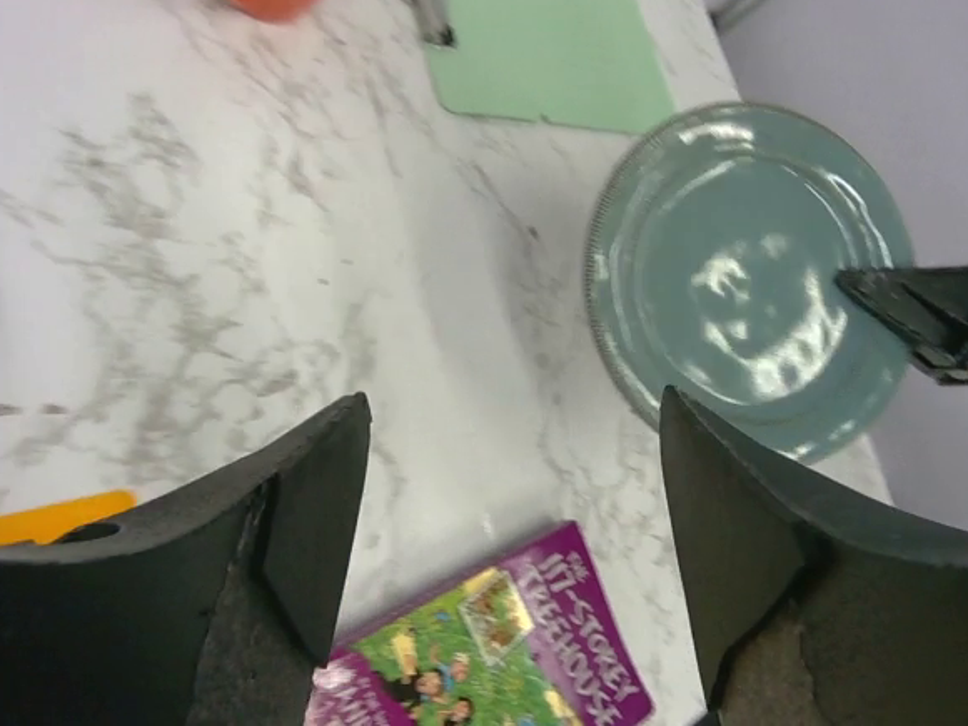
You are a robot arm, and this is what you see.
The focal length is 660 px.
Input: Determine the axial distance between the fingertips and the teal plate at [728, 221].
A) 22.3cm
B) 39.1cm
Output: A)
Input: Determine the left-right offset of the teal plate at [728, 221] from the fingertips.
A) right 12.9cm
B) left 12.9cm
Output: A)
